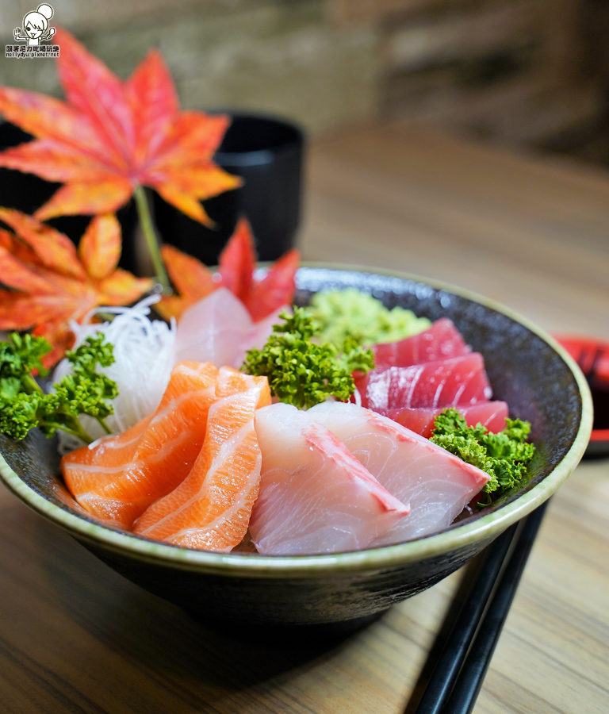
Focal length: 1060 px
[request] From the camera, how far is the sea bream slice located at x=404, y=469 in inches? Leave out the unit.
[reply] 11.9
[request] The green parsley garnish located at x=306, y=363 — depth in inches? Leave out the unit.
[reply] 12.8
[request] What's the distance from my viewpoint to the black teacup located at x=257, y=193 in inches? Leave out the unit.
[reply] 18.9
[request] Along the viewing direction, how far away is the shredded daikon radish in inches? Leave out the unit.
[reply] 13.7
